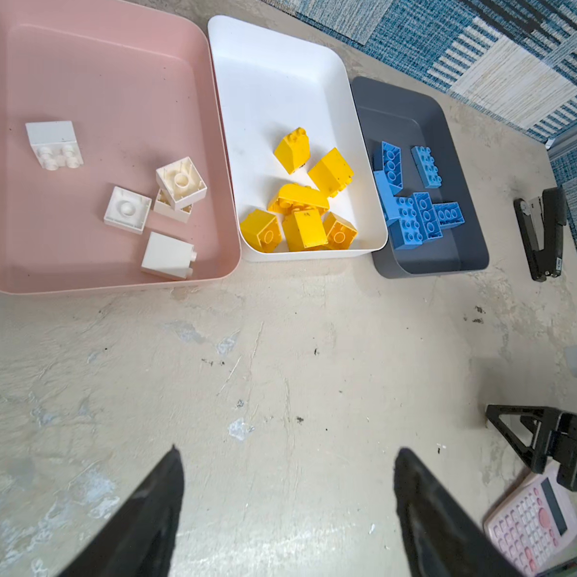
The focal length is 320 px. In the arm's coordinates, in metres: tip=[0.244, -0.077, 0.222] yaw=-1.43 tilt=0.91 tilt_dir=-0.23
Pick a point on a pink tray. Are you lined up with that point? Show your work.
Pink tray: at (94, 72)
Going straight down, the gripper lands at: (177, 428)
Gap right in the picture ≈ -0.115 m
Gap up in the picture ≈ 0.308 m
Picture right, in the arm's axes = (cos(yaw), sin(yaw)) = (cos(-1.43), sin(-1.43)) = (0.140, -0.990)
Picture up, in the arm's axes = (-sin(yaw), cos(yaw)) = (0.990, 0.140)
Move = gap right × picture right + gap up × picture up = -0.115 × (0.140, -0.990) + 0.308 × (0.990, 0.140) = (0.289, 0.157) m
Goal = tip + move = (0.244, -0.077) + (0.289, 0.157) = (0.533, 0.080) m
Length of the move = √(0.289² + 0.157²) = 0.329 m
Lined up (within 0.02 m)? 0.329 ≥ 0.02, so no
